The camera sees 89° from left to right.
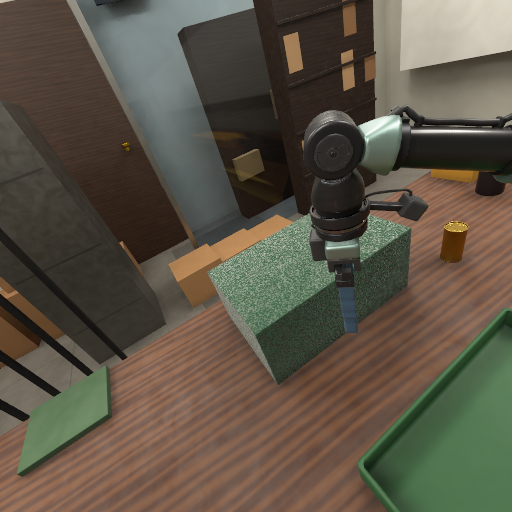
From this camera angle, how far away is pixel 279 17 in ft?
5.572

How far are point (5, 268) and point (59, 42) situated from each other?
1.722m

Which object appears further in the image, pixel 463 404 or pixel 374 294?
pixel 374 294

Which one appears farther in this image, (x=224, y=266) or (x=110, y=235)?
(x=110, y=235)

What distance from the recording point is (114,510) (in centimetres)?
46.8

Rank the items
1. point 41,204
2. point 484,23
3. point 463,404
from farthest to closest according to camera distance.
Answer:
point 484,23, point 41,204, point 463,404

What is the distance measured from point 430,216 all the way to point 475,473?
725mm

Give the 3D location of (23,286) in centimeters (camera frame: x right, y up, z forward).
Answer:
(-125.3, -16.4, 139.4)

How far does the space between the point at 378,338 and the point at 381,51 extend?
13.735 feet

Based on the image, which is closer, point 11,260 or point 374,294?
point 374,294

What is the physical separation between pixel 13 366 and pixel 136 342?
705mm

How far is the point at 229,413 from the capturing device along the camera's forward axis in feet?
1.792

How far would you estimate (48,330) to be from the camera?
82.86 inches

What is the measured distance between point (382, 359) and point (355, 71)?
7.927ft

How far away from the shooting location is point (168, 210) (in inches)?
107.66

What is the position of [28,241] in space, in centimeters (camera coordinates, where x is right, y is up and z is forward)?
(-116.8, 7.4, 132.8)

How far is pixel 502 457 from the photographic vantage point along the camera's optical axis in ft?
1.243

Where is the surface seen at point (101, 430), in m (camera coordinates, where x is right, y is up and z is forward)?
(-0.357, -0.403, 0.598)

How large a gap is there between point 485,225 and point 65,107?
274.6cm

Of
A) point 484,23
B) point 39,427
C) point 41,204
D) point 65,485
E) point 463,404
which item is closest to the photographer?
point 463,404

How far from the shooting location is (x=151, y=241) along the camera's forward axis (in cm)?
277.6

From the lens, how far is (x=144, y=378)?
0.679 metres

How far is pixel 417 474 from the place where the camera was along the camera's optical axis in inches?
15.38
